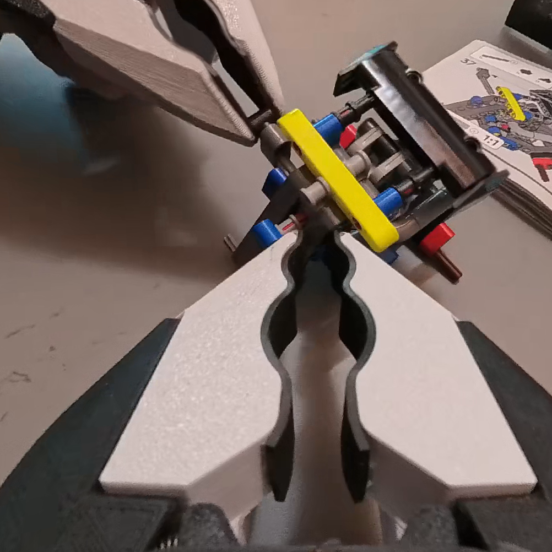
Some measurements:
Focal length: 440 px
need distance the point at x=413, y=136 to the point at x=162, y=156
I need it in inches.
5.1 inches
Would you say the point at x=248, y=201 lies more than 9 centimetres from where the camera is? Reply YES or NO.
YES
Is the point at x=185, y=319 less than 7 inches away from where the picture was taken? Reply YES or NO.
YES
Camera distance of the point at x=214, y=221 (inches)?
8.1 inches
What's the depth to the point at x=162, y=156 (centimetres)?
22.4 centimetres
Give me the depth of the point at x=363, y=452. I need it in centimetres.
7.0 centimetres
